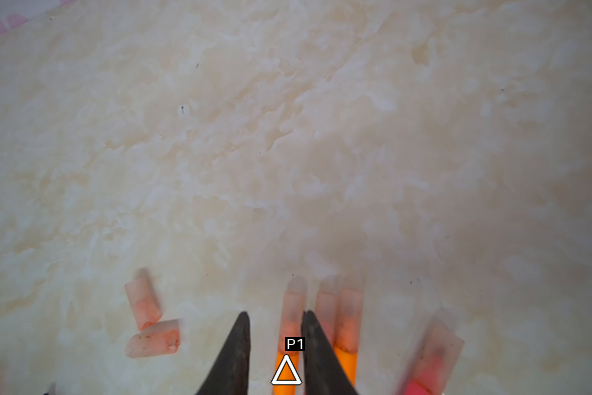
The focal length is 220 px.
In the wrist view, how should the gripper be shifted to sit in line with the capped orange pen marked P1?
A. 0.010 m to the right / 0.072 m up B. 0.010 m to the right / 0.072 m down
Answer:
B. 0.010 m to the right / 0.072 m down
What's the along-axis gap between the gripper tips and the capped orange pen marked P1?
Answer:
0.021 m
